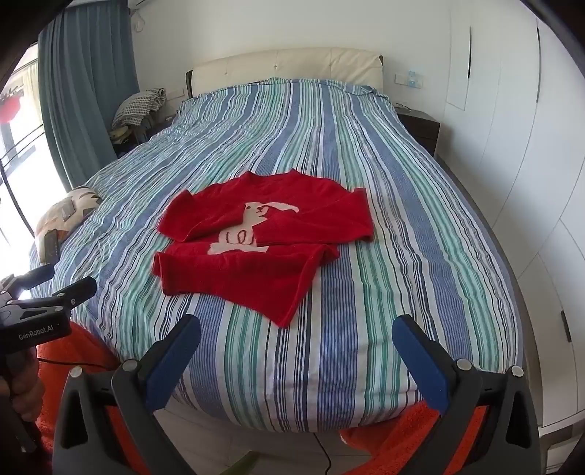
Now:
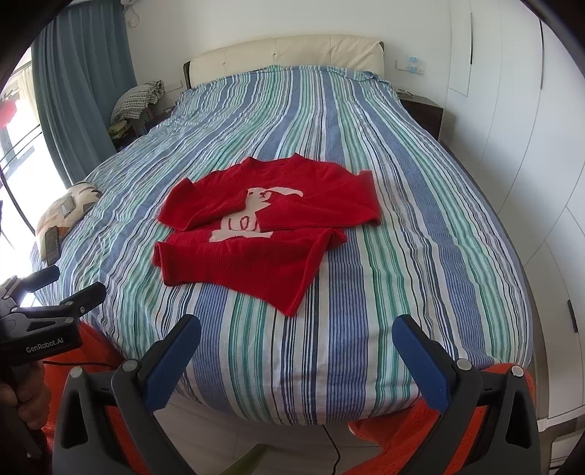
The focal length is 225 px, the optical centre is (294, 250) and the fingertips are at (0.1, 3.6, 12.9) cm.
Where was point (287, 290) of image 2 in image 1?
[281, 303]
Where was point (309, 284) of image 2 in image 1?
[302, 297]
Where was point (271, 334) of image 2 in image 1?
[265, 344]
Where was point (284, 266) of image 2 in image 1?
[278, 280]
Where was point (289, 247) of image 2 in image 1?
[284, 262]
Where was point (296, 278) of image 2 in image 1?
[290, 292]
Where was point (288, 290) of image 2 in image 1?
[282, 303]
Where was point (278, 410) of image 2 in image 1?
[271, 417]
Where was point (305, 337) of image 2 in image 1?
[297, 348]
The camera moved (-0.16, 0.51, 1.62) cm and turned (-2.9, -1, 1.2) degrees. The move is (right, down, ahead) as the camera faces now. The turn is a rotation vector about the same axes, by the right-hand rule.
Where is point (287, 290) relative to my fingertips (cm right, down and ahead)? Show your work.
In image 1: (281, 303)
Lens distortion: small
With the camera's turn undone = (281, 303) rotated by (2.9, 1, -1.2) degrees = (286, 291)
Disparity in x = 286 - 287 = -1 px, too small to triangulate
Depth by eye ≈ 30.9 cm
Right of the camera = (x - centre x) × depth / focal length = (287 - 294) × 30.9 / 225 = -1.0 cm
Down from the camera = (y - centre y) × depth / focal length = (290 - 250) × 30.9 / 225 = 5.5 cm
Offset = (right, down, depth) - fingertips = (-1.0, 5.5, 30.9) - (0.1, 3.6, 12.9) = (-1.1, 1.9, 18.0) cm
Between the fingers? no
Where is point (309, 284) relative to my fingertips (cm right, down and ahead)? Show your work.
In image 1: (302, 297)
Lens distortion: small
With the camera's turn undone = (302, 297) rotated by (2.9, 1, -1.2) degrees = (307, 285)
Disparity in x = 307 - 309 = -2 px, too small to triangulate
Depth by eye ≈ 30.7 cm
Right of the camera = (x - centre x) × depth / focal length = (309 - 294) × 30.7 / 225 = 2.0 cm
Down from the camera = (y - centre y) × depth / focal length = (284 - 250) × 30.7 / 225 = 4.6 cm
Offset = (right, down, depth) - fingertips = (2.0, 4.6, 30.7) - (0.1, 3.6, 12.9) = (1.9, 1.0, 17.8) cm
Between the fingers? no
